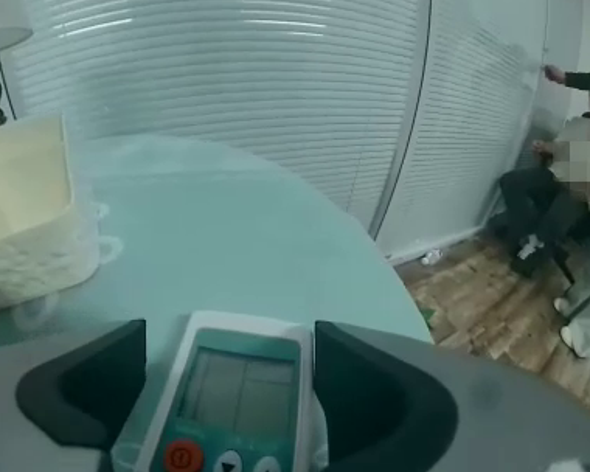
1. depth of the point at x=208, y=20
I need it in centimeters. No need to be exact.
32 centimeters
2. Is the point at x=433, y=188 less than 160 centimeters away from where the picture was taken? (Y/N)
Y
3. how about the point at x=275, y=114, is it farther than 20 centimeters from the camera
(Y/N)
Y
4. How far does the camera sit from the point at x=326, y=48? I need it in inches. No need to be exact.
18 inches
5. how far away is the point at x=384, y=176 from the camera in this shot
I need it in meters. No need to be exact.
0.81 meters
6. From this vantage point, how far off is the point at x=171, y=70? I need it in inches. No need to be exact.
14 inches
